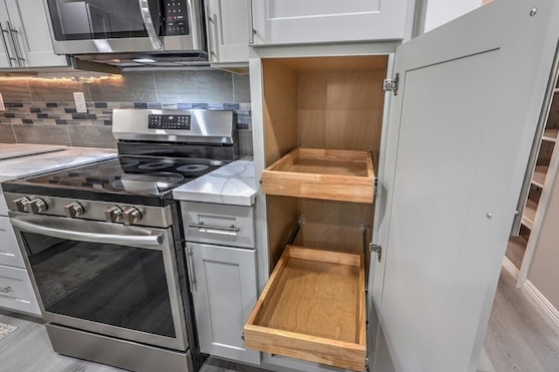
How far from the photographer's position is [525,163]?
48 cm

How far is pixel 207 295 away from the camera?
1.29m

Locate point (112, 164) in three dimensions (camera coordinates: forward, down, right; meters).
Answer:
(1.64, -0.12, -0.95)

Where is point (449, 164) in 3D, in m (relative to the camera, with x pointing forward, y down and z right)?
(0.67, -0.05, 0.41)

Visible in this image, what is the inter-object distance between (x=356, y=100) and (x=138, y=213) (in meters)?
1.11

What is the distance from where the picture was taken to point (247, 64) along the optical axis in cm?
115

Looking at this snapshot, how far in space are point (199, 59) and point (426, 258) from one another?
1307 millimetres

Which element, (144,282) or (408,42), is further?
(144,282)

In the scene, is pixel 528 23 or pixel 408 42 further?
pixel 408 42

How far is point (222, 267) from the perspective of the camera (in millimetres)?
1228

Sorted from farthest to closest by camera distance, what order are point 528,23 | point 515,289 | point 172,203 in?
point 515,289 → point 172,203 → point 528,23

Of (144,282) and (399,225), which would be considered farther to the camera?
(144,282)

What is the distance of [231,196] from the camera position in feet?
3.56

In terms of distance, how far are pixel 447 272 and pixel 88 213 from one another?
1.34m

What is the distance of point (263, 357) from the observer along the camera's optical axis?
4.57ft

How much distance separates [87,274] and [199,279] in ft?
1.81

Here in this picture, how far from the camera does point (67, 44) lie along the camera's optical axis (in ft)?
4.40

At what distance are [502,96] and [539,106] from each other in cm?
8

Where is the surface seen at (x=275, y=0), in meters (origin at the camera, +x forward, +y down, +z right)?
(0.90, -0.59, -0.01)

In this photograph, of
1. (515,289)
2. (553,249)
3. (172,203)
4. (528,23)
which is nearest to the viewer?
(528,23)

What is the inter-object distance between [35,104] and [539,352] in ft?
11.9

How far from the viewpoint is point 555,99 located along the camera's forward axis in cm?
227

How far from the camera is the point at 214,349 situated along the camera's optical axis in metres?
1.38
